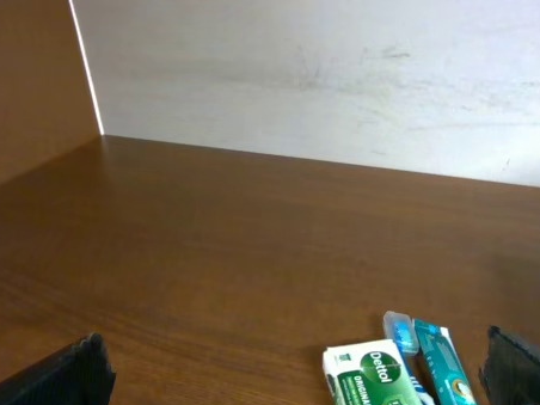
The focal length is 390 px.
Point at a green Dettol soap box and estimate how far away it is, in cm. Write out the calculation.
Location: (378, 404)
Opposite edges: (336, 404), (408, 378)
Size in the image = sqrt((408 - 336)^2 + (404 - 378)^2) = 77 px
Physical size ≈ 5.1 cm
Distance = focal length * physical size / size in the image = 390 * 5.1 / 77 = 25.8 cm
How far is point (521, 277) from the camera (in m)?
0.39
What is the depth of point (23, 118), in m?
0.58
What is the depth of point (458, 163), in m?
0.60
